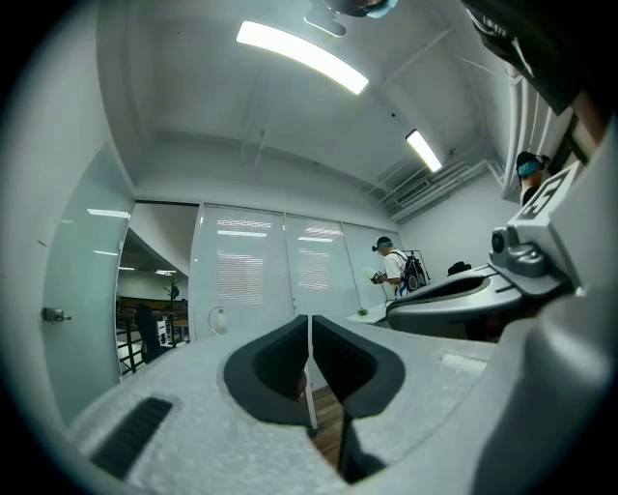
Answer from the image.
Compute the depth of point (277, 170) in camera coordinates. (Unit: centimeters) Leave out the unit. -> 233.2
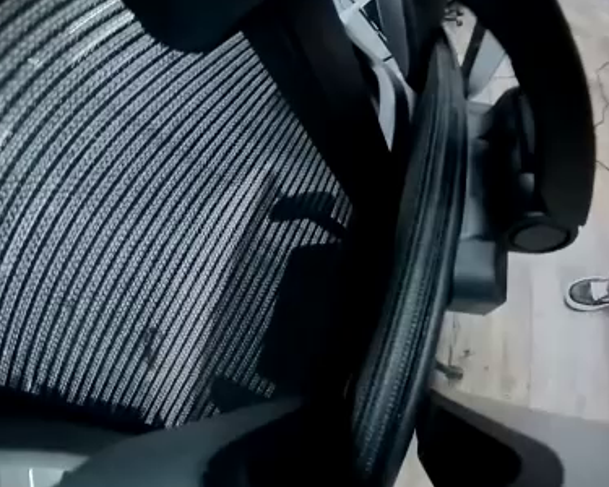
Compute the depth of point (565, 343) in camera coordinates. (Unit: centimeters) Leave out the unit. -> 44.0
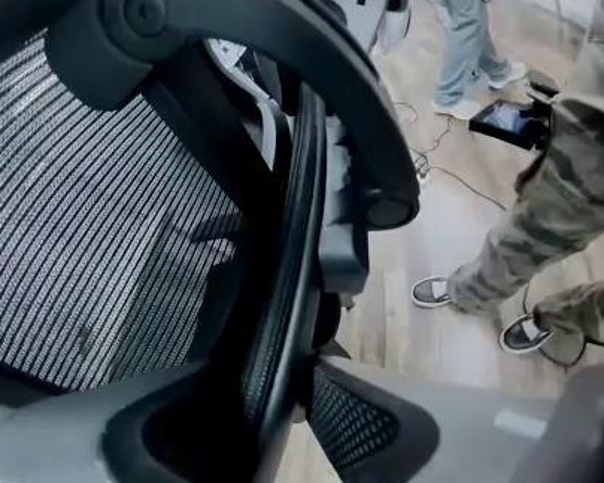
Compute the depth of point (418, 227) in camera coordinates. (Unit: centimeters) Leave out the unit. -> 97.7
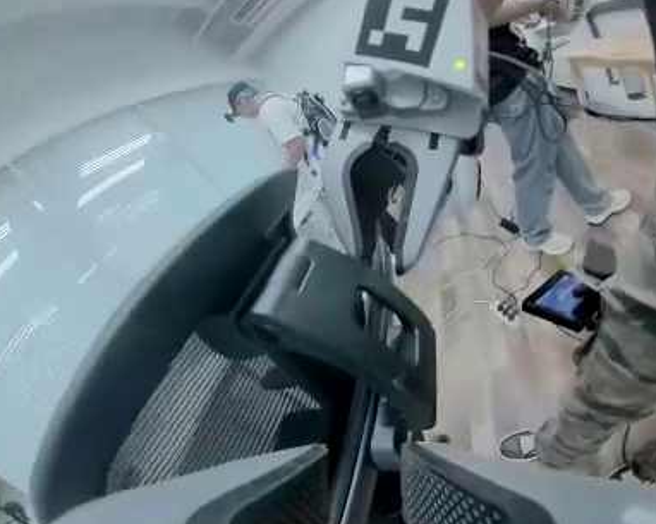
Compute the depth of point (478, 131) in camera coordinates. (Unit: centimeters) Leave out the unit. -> 14.7
